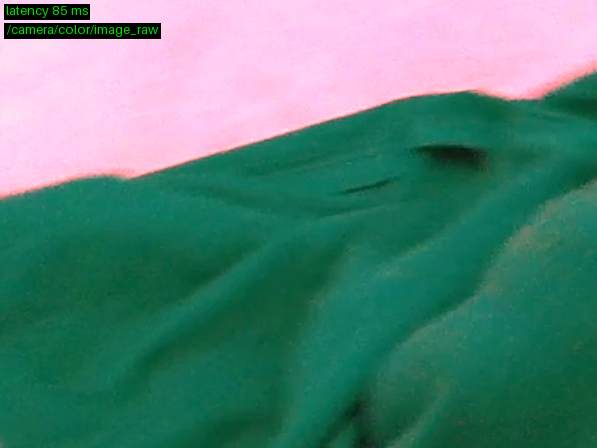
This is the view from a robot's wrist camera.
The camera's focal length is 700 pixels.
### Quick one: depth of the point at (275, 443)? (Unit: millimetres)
249 mm

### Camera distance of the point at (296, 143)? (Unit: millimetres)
323 mm

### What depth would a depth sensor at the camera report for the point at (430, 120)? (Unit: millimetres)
331 mm

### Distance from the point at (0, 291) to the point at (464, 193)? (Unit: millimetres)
194 mm

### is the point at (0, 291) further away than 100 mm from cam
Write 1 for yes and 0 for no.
1

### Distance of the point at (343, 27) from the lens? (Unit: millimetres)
363 mm

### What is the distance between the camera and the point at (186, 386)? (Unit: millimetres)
262 mm

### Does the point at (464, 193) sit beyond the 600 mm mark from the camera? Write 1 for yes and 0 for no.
0

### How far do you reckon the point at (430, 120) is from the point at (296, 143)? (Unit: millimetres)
65 mm

